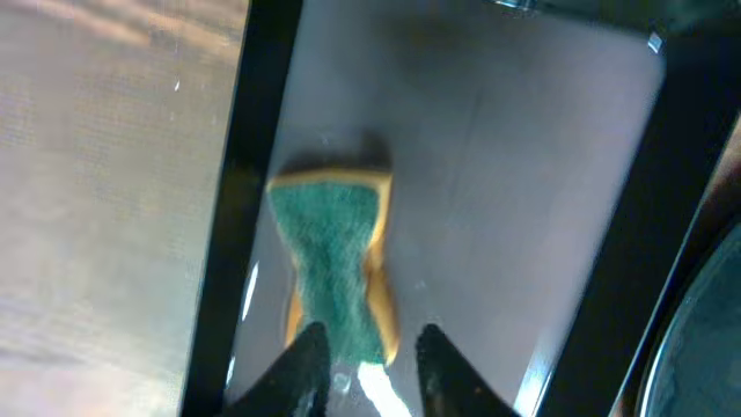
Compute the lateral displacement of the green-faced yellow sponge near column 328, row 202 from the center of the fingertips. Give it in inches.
0.7 in left
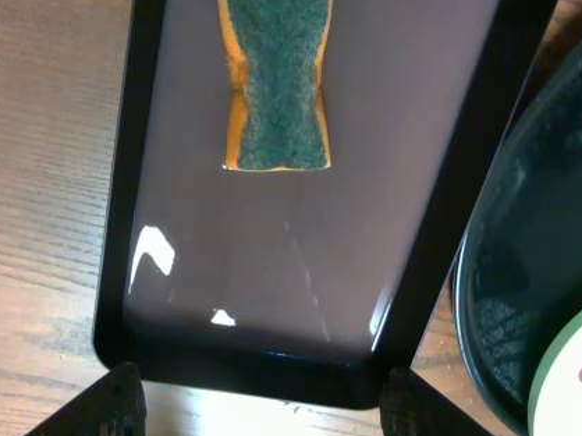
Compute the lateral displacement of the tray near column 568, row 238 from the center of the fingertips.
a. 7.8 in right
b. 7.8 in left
a.
